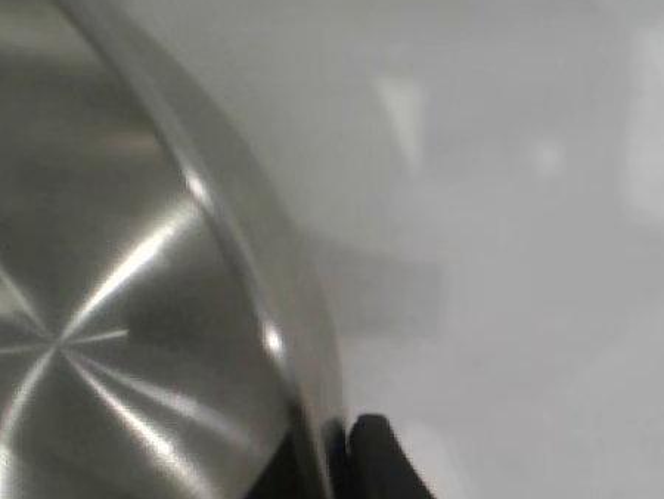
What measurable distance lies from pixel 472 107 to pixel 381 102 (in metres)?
0.023

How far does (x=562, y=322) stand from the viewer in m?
0.196

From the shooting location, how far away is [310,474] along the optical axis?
0.319 feet

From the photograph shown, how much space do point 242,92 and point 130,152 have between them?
0.049 m

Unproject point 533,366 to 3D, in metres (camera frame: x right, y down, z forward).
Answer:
(0.054, 0.031, 0.200)

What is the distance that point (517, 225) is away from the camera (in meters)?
0.194

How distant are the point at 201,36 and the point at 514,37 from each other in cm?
8.1

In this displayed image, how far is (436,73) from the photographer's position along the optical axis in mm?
192

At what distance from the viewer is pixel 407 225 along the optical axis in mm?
201

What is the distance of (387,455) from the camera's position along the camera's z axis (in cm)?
10.4

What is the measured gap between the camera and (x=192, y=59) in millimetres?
207

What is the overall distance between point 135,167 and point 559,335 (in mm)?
114

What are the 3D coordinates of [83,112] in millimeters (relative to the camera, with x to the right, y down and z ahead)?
(-53, -29, 164)

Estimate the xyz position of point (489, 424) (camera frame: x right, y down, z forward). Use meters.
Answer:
(0.043, 0.048, 0.206)

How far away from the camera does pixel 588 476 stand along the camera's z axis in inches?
7.93

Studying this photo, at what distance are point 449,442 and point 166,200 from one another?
0.103m

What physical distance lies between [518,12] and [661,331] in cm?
8.7

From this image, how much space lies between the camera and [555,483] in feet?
0.669
